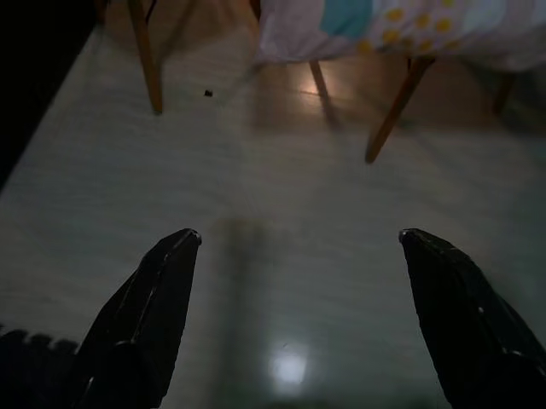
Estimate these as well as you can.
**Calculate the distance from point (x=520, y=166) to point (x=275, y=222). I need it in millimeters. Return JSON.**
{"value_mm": 639}

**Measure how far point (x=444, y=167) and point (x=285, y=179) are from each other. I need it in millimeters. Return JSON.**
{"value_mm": 404}

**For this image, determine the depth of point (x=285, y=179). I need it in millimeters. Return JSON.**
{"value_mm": 879}

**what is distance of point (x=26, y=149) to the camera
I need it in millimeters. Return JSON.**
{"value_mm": 904}

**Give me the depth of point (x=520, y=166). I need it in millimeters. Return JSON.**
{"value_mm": 875}

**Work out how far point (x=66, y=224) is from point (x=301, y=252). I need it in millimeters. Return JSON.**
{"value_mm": 582}

